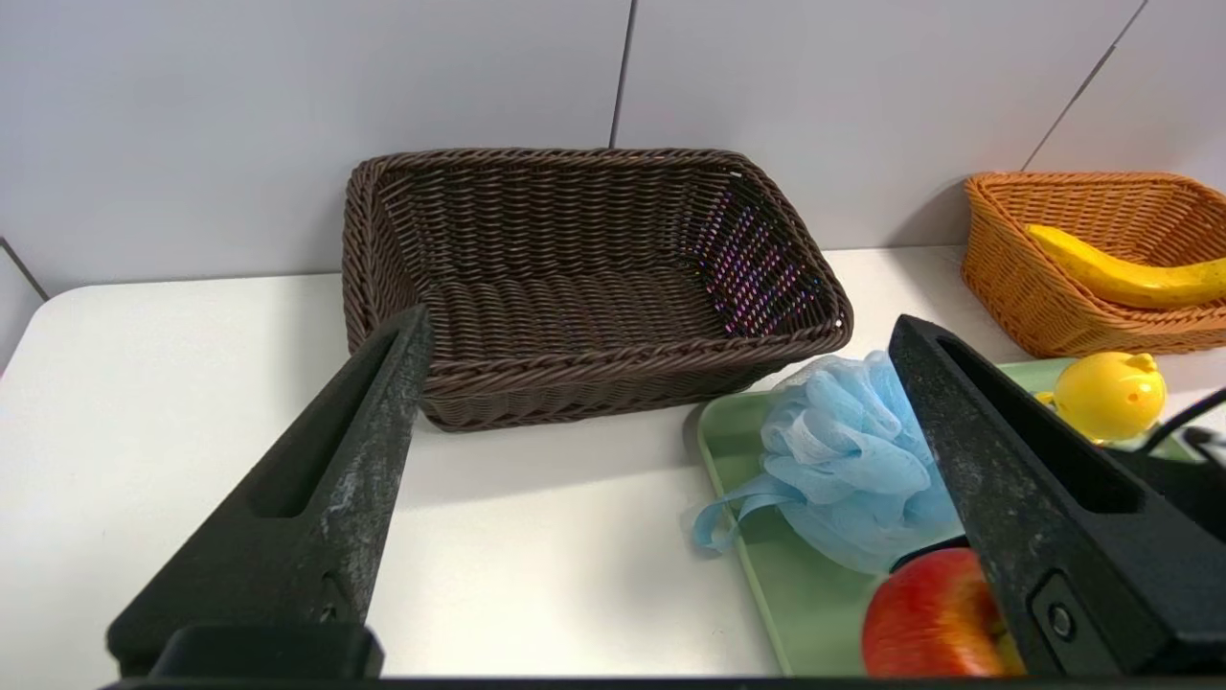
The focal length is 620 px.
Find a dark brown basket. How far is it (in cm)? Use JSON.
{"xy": [619, 276], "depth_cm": 50.3}
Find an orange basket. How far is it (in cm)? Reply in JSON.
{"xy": [1146, 217], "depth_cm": 63.6}
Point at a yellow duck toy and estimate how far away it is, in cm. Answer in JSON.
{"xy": [1108, 396], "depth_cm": 35.4}
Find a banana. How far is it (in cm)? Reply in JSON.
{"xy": [1130, 284], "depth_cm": 55.3}
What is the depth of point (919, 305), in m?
0.56
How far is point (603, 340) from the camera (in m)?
0.46
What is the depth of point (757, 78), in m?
0.44
